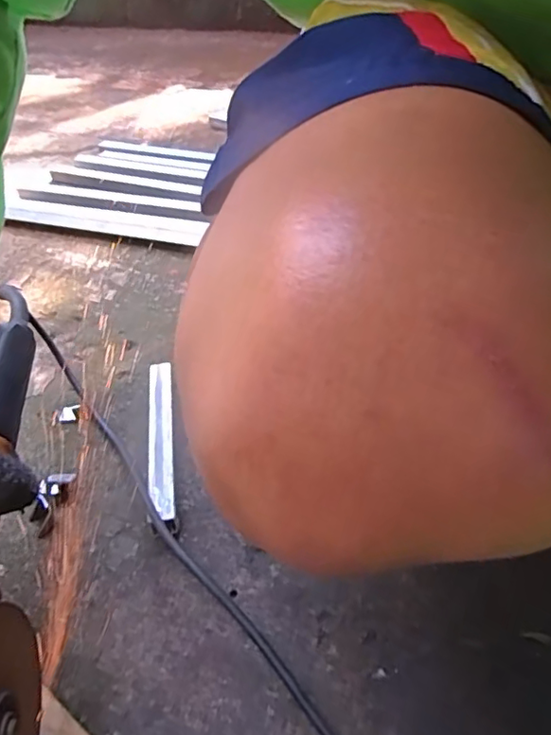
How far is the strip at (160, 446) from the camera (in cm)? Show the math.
Edge pixels: (162, 363), (167, 525)
Real span ≈ 13.6 cm
Apparent span = √((167 - 162)² + (525 - 363)²) = 162 px
Focal length ≈ 550 px
Distance from the camera = focal length × real span / apparent span = 550 × 13.6 / 162 = 46.2 cm
